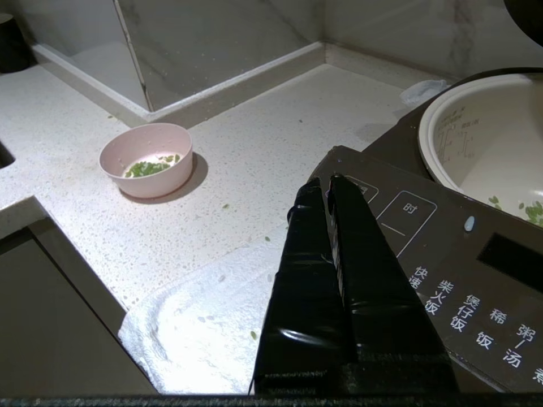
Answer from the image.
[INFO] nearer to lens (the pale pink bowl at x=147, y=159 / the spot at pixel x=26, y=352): The pale pink bowl at x=147, y=159
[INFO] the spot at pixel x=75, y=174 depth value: 21 inches
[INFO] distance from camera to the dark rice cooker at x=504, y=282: 5 inches
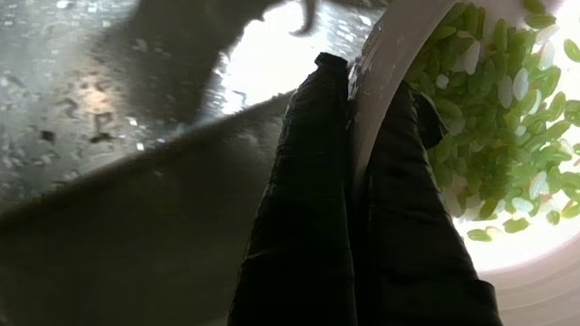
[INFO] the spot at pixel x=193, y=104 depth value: 16 inches
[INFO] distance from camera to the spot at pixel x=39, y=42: 15 inches
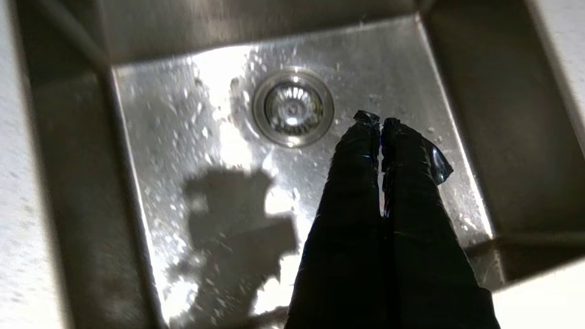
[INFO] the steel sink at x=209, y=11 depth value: 21 inches
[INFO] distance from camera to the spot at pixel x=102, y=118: 22 inches
